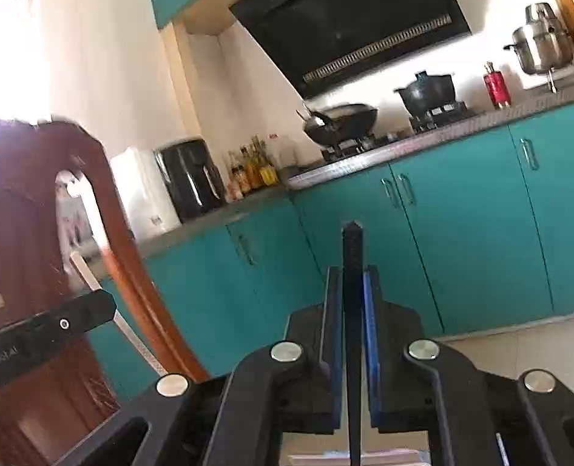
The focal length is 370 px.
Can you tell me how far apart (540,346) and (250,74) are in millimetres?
1899

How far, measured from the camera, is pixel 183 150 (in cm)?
135.7

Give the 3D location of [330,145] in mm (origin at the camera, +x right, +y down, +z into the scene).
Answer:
(175, -353, 1477)

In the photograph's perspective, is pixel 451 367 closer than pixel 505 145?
Yes

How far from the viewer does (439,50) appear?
4.517 feet

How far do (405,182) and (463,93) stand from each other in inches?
22.97

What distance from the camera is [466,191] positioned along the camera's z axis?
1.079m

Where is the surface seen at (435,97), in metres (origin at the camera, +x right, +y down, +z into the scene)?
(0.537, -0.495, 1.230)

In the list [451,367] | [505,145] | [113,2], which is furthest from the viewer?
[113,2]

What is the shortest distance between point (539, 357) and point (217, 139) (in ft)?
5.566

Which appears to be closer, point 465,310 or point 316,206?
point 465,310

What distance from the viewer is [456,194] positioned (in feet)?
3.615

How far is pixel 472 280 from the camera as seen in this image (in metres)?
1.165

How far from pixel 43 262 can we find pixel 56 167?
0.113 meters

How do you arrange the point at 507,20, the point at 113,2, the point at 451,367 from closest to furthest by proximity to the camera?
the point at 451,367
the point at 507,20
the point at 113,2

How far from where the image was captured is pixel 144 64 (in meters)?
1.558

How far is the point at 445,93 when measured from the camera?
1.218 metres

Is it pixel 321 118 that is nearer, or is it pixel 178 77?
pixel 321 118

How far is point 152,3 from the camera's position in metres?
1.622

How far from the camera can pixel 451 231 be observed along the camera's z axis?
1152mm

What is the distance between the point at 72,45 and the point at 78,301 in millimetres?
1555

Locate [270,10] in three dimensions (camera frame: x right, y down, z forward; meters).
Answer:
(-0.104, -0.951, 1.422)

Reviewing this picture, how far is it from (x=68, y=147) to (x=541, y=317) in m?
1.388
